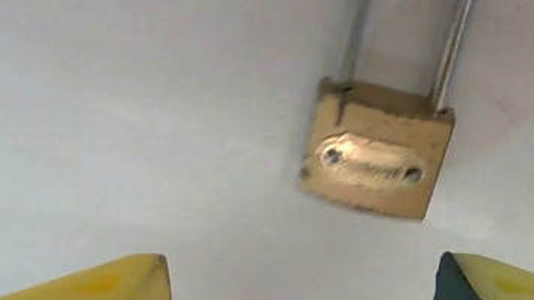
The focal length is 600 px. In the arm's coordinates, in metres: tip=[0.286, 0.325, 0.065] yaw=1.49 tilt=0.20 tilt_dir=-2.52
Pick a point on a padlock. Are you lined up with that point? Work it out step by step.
Padlock: at (379, 148)
Spot straight below the gripper: (328, 171)
Offset right in the picture ≈ 0.011 m
Offset up in the picture ≈ 0.006 m
Picture right, in the arm's axes = (cos(yaw), sin(yaw)) = (cos(1.49), sin(1.49)) = (0.081, 0.997)
Picture up, in the arm's axes = (-sin(yaw), cos(yaw)) = (-0.997, 0.081)
Move = offset right × picture right + offset up × picture up = 0.011 × (0.081, 0.997) + 0.006 × (-0.997, 0.081) = (-0.005, 0.011) m
New position = tip + move = (0.286, 0.325) + (-0.005, 0.011) = (0.281, 0.336) m
Length of the move = √((-0.005)² + 0.011²) = 0.012 m
Lined up (within 0.02 m)? 0.012 < 0.02, so yes
